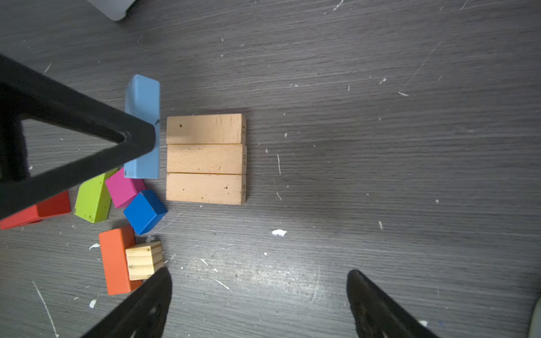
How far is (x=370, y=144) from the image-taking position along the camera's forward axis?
15.0 centimetres

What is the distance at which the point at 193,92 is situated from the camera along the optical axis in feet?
0.628

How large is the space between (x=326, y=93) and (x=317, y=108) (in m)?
0.013

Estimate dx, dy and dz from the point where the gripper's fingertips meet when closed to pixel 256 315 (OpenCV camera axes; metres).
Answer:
(-0.003, 0.073, 0.078)

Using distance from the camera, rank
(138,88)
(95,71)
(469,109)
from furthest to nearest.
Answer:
(95,71) → (469,109) → (138,88)

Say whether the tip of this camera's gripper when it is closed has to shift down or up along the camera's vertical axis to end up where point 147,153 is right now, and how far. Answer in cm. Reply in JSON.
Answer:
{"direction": "up", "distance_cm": 6.0}

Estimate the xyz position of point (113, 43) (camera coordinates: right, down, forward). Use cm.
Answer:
(-17.0, -13.7, 21.8)

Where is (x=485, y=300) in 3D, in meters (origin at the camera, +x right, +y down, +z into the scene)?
(0.156, 0.085, 0.131)

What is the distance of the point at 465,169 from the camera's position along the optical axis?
0.135m

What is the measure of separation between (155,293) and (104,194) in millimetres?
171

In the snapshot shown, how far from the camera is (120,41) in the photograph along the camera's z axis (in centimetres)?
21.6

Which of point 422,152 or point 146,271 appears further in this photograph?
point 146,271

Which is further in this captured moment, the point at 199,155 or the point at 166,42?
the point at 166,42

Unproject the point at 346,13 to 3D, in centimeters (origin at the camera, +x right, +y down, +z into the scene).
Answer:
(7.1, -12.0, 15.6)

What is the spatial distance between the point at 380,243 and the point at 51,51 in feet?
1.400

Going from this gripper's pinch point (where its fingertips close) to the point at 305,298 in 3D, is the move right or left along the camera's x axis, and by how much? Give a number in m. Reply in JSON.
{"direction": "right", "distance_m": 0.039}

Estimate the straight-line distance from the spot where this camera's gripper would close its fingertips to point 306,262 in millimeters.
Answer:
82

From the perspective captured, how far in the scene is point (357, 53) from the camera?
15.3 cm

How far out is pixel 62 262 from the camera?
0.237 meters

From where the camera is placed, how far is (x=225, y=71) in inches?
7.19

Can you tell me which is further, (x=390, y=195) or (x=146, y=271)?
(x=146, y=271)

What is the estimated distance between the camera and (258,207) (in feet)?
0.567

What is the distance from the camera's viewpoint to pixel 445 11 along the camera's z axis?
13.9 cm

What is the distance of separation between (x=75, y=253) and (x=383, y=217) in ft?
1.107

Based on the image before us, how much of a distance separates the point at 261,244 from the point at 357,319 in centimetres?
10.1

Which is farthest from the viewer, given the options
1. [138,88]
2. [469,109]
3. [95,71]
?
[95,71]

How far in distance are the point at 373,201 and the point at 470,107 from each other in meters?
0.090
